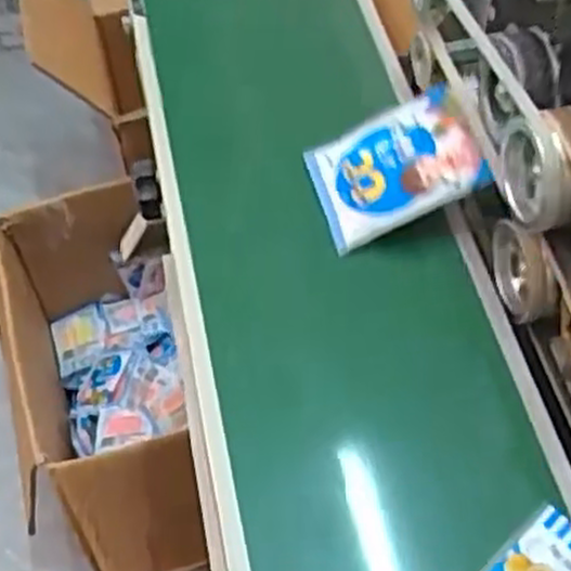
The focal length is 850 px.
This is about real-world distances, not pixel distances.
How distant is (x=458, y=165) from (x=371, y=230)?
0.052 metres

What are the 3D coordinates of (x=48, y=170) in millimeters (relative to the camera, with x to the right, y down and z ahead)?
(-414, -197, 1504)

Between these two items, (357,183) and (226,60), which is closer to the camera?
(357,183)

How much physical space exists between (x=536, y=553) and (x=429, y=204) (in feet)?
0.760

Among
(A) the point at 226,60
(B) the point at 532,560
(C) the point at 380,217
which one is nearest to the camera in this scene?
(B) the point at 532,560

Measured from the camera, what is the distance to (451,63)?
0.484 m

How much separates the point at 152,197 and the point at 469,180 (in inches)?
8.34

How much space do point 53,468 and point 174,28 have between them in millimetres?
437

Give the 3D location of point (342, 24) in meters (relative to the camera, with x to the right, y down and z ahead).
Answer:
(0.039, -0.178, 0.608)

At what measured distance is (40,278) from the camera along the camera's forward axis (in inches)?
42.75

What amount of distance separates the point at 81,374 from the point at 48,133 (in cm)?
58.4

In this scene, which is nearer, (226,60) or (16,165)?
(226,60)

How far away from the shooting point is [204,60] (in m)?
0.624

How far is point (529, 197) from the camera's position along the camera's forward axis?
0.379 meters

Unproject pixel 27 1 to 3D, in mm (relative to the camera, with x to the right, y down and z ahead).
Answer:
(-350, -381, 1194)

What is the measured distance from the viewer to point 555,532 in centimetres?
22.1

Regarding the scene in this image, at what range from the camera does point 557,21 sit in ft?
1.299

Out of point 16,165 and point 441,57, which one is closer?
point 441,57

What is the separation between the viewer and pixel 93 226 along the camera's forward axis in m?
1.064

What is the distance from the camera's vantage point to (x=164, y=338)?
111.2 centimetres

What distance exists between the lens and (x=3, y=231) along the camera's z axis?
1020mm

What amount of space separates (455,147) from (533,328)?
0.317 ft

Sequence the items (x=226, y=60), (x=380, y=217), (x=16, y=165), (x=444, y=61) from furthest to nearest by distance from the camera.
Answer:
(x=16, y=165) > (x=226, y=60) > (x=444, y=61) > (x=380, y=217)
